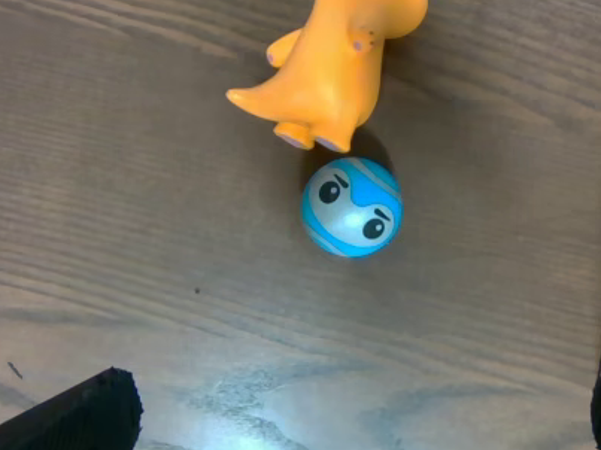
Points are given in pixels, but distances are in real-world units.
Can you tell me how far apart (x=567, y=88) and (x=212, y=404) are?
31.9 cm

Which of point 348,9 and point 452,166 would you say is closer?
point 348,9

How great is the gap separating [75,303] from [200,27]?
0.196 metres

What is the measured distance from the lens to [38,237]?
32.4 cm

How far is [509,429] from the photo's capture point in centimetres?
29.8

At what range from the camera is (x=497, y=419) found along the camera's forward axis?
0.982 ft

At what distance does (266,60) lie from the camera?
331 millimetres

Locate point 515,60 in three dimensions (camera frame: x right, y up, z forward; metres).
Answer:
(0.151, 0.116, 0.324)

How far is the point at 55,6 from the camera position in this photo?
0.341 m

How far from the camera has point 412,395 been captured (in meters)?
0.303

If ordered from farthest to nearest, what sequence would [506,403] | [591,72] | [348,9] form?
[591,72]
[506,403]
[348,9]

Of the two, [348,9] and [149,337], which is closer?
[348,9]

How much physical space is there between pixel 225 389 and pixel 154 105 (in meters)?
0.189

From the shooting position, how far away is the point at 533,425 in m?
0.298

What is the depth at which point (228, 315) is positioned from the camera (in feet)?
1.029

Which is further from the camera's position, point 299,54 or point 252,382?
point 252,382

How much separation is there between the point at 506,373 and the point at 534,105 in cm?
18.4

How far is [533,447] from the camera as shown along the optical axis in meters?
0.296

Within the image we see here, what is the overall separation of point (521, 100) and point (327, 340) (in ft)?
0.691

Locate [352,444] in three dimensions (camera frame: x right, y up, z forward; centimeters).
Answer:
(3.3, -13.8, 30.2)

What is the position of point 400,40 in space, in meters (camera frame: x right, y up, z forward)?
(0.070, 0.127, 0.328)

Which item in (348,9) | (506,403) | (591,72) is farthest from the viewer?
(591,72)

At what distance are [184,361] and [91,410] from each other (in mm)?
234
